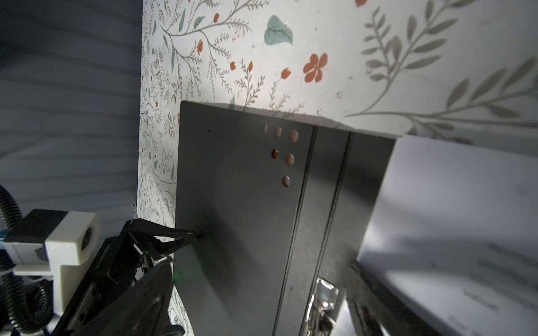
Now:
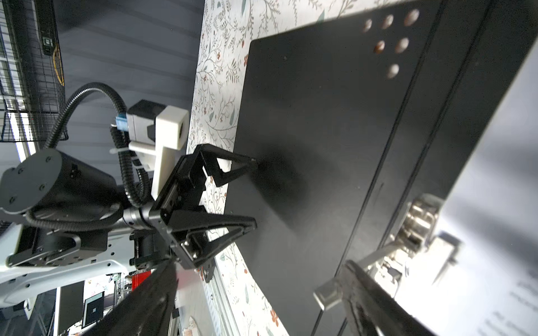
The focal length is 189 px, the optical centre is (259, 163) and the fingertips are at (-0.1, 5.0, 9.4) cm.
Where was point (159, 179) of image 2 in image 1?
[62, 296]
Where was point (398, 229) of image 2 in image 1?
out of view
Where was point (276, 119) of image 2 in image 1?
[206, 191]
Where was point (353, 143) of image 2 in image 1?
[265, 240]
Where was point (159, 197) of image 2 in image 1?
[66, 313]
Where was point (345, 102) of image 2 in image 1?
[255, 196]
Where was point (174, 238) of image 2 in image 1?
out of view
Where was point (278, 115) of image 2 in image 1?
[207, 188]
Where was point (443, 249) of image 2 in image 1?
out of view
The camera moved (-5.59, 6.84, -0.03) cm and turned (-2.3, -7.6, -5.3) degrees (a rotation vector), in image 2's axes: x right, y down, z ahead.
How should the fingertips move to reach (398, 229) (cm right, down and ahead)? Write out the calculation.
Same point in image 1: out of view, so can't triangulate
Depth ≈ 12.7 cm
Right of the camera ≈ 9.4 cm
Down from the camera ≈ 4.1 cm
From the fingertips = (right, down, depth) − fingertips = (9.4, 4.1, 12.7) − (-0.1, 5.0, 9.4) = (9.5, -0.9, 3.3) cm
If I closed now, would that point be between the fingertips? no
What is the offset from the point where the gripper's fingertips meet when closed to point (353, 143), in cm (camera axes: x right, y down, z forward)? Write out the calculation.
Same point in image 1: (265, 240)
Lens distortion: small
Corrected for the turn = (265, 240) rotated by (2.3, 7.6, 5.3) degrees = (283, 233)
Shift in y = 233 − 143 = 90 px
Pixels from centre = 233 − 163 = 70 px
Depth = (focal length × move down − pixels from centre × move ahead) ÷ shift = (189 × 6.84 − 70 × (-0.03)) ÷ 90 = (1292.76 − (-2.1)) ÷ 90 = 1294.86 ÷ 90 = 14.4 cm
Right of the camera = (x − centre x) × depth ÷ focal length = (353 − 259) × 14.4 ÷ 189 = 7.2 cm
Down from the camera = (y − centre y) × depth ÷ focal length = (143 − 163) × 14.4 ÷ 189 = -1.5 cm
From the fingertips = (right, down, depth) − fingertips = (7.2, -1.5, 14.4) − (-0.1, 5.0, 9.4) = (7.3, -6.5, 5.0) cm
If I closed now, would that point be between the fingertips? no
